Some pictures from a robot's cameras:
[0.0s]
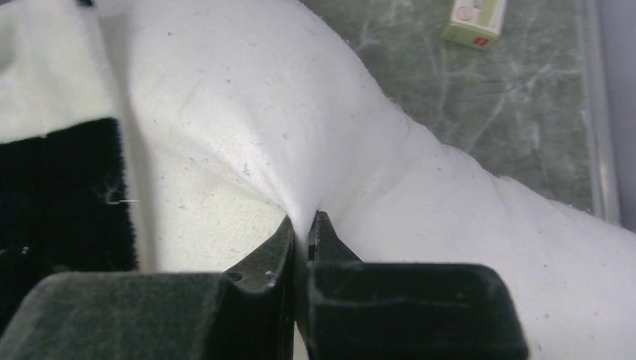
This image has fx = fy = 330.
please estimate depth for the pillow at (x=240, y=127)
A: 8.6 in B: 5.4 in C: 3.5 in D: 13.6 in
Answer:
B
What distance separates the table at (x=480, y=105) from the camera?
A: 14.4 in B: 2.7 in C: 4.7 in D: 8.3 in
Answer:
A
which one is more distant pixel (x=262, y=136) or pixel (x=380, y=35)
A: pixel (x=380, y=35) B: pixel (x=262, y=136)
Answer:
A
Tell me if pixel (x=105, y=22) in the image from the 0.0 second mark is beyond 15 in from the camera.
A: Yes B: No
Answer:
B
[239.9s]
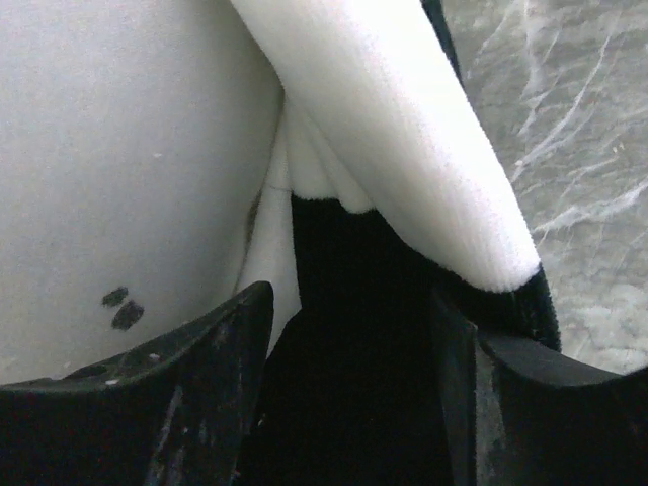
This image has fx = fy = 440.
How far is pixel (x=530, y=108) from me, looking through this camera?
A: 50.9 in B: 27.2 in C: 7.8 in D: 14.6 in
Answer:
C
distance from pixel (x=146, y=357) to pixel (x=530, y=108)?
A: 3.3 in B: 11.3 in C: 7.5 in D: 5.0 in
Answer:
C
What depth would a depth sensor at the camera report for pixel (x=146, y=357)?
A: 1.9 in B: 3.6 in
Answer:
B
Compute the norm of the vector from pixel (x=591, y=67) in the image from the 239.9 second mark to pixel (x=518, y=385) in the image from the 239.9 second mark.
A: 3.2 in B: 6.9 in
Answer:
B
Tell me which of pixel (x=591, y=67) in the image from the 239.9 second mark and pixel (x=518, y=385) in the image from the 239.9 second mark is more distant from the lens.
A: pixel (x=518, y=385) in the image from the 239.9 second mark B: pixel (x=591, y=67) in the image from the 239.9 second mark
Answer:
B
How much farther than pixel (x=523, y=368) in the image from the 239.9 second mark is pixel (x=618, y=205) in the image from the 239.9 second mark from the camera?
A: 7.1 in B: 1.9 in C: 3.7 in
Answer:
C
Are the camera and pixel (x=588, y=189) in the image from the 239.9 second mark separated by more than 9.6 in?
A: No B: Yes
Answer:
A
